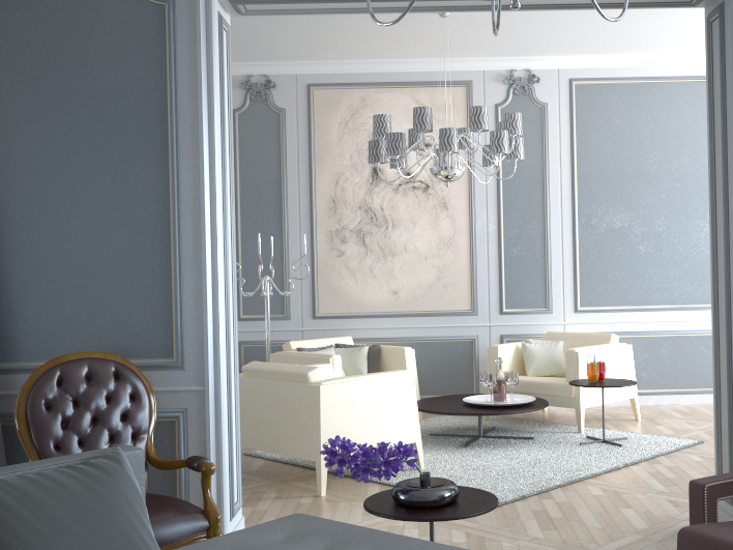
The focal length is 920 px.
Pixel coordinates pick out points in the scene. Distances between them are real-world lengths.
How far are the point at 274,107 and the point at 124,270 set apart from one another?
3.85 m

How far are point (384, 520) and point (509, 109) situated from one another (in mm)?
4039

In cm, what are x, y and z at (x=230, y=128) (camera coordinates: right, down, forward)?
(-56, -60, 383)

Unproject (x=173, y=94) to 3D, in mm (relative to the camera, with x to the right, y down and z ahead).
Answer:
(-740, -694, 3591)

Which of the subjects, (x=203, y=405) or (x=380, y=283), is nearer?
(x=203, y=405)

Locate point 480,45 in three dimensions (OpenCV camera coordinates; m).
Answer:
(0.84, -1.69, 6.69)

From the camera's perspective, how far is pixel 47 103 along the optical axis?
3.63 metres

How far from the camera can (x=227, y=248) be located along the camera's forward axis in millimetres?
3690

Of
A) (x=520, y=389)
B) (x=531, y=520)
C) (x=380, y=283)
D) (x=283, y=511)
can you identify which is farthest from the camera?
(x=380, y=283)

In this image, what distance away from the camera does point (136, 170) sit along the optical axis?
361 cm

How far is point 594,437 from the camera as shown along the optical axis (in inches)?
224

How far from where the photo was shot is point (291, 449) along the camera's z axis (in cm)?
473

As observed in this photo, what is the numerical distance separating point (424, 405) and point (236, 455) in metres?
2.22

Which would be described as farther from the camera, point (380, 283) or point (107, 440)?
point (380, 283)

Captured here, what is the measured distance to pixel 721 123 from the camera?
3588 mm

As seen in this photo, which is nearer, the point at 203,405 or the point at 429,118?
the point at 203,405

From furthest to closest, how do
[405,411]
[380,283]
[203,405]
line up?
[380,283] > [405,411] > [203,405]

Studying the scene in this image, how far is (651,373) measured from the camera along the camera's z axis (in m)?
7.10

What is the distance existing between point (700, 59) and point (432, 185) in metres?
2.33

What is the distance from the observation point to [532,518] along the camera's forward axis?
13.1 feet

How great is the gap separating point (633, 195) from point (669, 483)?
10.2ft

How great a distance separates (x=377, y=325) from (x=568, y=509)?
3.27 meters

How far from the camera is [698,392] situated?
7064 millimetres
